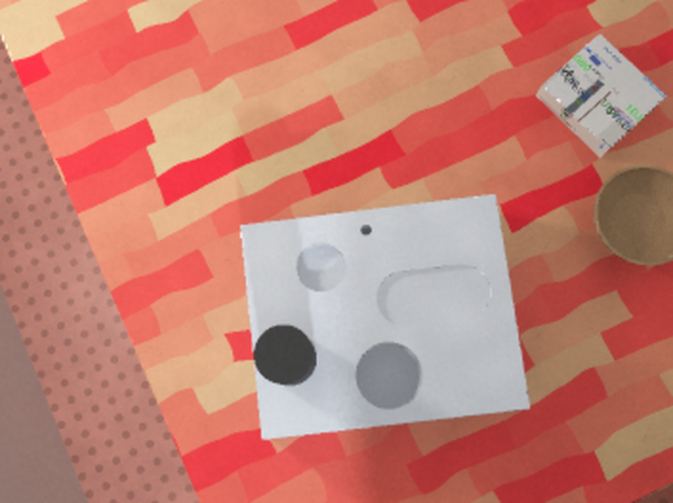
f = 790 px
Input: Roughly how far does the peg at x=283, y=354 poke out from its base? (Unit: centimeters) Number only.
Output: 6.2
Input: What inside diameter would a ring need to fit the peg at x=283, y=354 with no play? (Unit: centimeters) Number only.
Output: 4.2
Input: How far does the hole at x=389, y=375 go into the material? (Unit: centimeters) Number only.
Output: 3.5
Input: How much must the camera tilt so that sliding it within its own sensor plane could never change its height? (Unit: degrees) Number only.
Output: 11
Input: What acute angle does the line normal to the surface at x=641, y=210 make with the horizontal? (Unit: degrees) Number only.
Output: 90
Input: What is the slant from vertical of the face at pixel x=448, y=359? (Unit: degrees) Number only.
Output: 90
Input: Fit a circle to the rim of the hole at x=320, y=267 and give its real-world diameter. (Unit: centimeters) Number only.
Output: 4.0
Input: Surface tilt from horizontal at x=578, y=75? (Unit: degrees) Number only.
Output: 0
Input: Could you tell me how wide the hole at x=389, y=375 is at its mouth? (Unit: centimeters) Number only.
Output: 5.2
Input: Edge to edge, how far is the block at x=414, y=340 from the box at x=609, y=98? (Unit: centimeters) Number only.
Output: 10.3
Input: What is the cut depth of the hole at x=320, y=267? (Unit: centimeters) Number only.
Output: 1.1
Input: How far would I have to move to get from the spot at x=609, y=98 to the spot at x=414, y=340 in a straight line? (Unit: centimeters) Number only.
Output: 26.7
